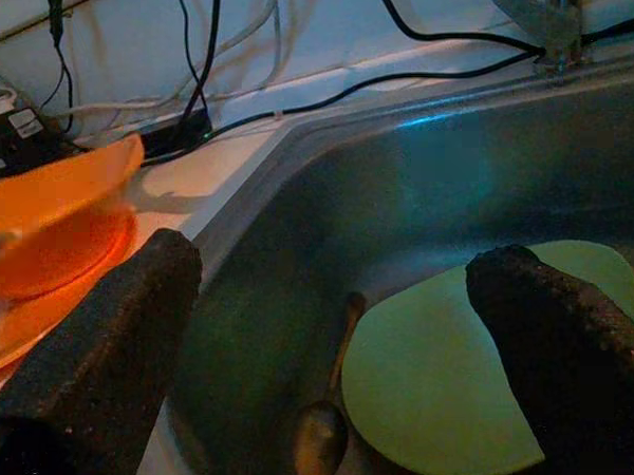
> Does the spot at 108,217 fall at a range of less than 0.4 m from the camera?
Yes.
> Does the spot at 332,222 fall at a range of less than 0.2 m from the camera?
No.
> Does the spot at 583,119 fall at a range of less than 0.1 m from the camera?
No.
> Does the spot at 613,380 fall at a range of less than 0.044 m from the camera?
No.
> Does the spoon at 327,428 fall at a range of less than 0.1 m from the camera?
No.
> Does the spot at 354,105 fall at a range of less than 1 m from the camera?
Yes.
